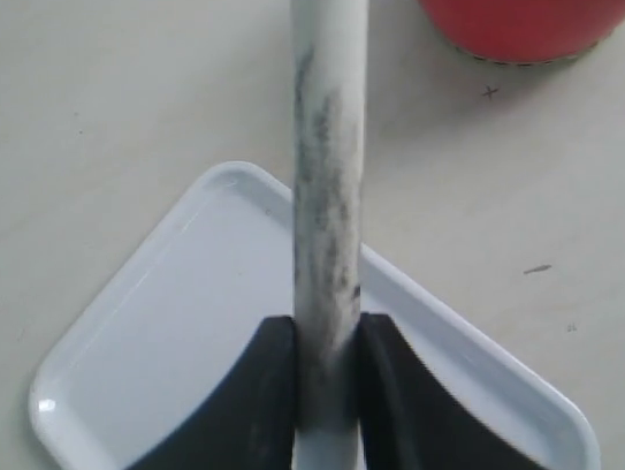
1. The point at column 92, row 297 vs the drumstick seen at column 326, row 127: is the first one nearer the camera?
No.
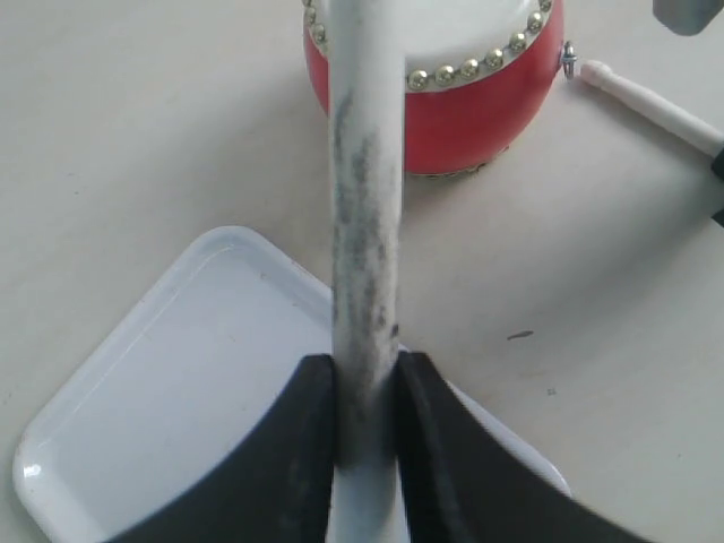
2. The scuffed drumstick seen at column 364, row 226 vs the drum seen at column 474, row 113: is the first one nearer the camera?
Yes.
